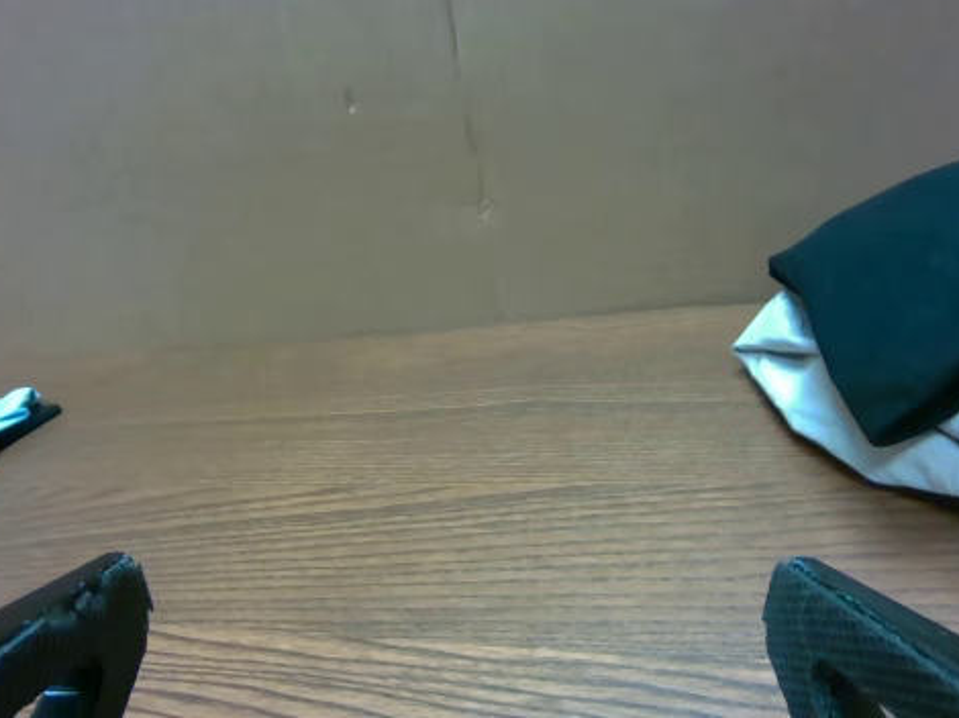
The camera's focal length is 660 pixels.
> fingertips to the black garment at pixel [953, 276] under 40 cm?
yes
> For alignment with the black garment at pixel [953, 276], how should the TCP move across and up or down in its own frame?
right: 22.2 cm, down: 2.2 cm
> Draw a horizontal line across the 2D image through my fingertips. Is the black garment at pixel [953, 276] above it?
yes
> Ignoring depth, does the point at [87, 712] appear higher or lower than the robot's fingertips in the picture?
lower
